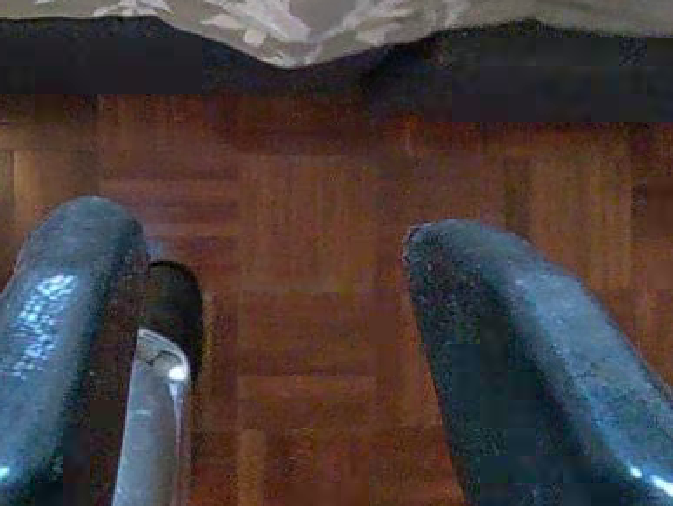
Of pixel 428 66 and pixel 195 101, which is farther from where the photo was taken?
pixel 195 101

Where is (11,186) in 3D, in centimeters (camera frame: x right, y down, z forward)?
(-31.3, -6.2, 63.1)

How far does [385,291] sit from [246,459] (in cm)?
21.6

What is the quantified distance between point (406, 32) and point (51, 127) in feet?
1.273

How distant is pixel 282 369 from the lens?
694 millimetres

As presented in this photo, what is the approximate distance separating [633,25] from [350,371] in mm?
416

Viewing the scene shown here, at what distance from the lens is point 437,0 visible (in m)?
0.367

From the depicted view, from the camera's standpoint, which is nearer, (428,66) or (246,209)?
(428,66)

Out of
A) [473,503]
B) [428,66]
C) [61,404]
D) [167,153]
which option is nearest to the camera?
[61,404]

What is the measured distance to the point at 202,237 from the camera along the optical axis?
2.196 feet

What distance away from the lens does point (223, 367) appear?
68.4cm

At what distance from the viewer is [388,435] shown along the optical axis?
0.719 m

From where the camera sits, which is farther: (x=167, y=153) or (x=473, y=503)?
(x=167, y=153)

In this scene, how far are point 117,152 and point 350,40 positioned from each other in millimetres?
326

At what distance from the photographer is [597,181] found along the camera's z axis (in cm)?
74.6

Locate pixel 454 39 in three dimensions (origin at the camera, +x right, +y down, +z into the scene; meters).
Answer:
(0.078, -0.143, 0.466)

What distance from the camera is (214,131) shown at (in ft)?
2.174

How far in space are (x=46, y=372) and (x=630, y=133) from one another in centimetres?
77.6

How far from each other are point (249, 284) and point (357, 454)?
20.2 cm

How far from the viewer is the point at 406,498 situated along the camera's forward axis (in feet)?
2.387

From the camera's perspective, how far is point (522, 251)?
8.7cm

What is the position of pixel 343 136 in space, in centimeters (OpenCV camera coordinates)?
(0.5, -11.5, 68.7)

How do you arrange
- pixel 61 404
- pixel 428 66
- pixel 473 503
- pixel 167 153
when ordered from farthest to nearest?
pixel 167 153
pixel 428 66
pixel 473 503
pixel 61 404
